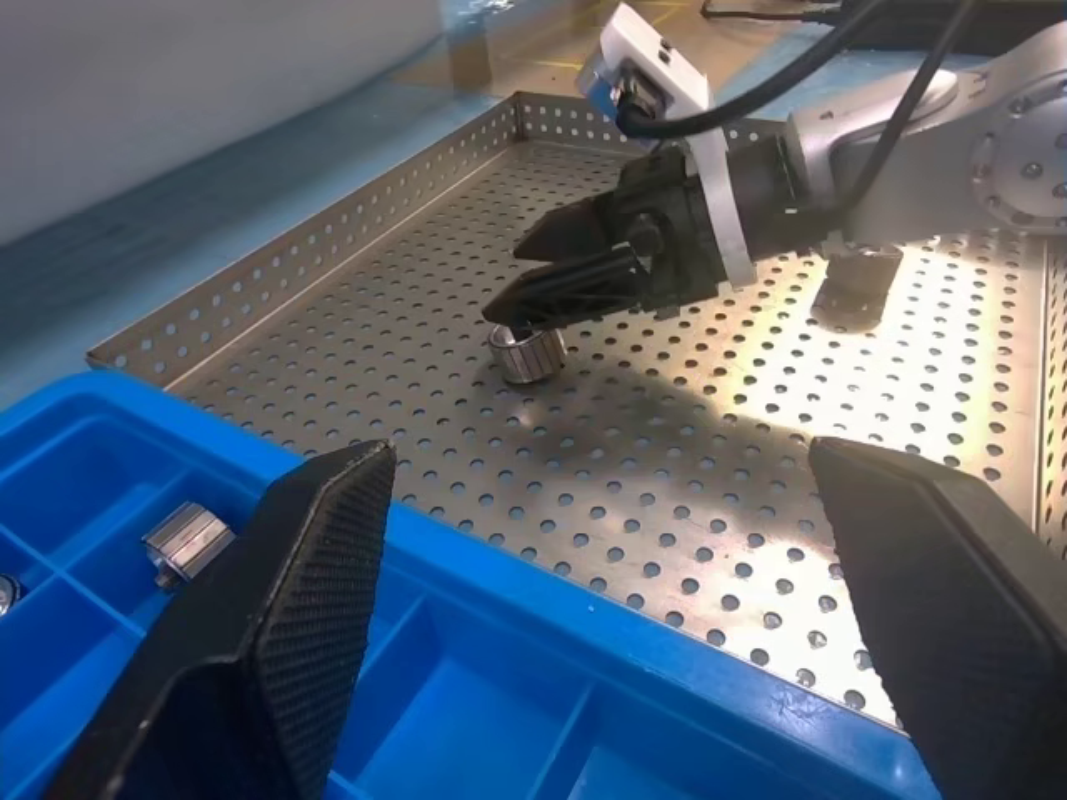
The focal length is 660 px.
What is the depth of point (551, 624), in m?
0.166
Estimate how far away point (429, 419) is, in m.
0.316
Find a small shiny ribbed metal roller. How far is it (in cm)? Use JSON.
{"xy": [527, 357], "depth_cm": 32.0}
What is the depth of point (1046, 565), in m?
0.066
